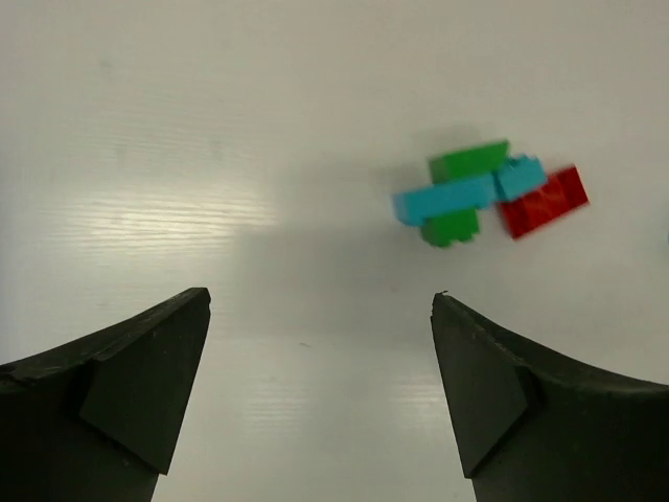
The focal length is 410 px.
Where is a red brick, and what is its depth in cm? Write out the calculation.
Location: (544, 202)
Endpoints: (505, 221), (582, 183)
Apparent size = √((582 - 505)² + (221 - 183)²) = 86 px
Actual size ≈ 6.3 cm
Depth = focal length × actual size / apparent size = 410 × 6.3 / 86 = 30.0 cm
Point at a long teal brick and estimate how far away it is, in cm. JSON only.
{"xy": [444, 199], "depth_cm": 27.5}
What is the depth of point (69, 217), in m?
0.279
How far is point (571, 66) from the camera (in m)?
0.309
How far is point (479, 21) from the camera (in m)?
0.298
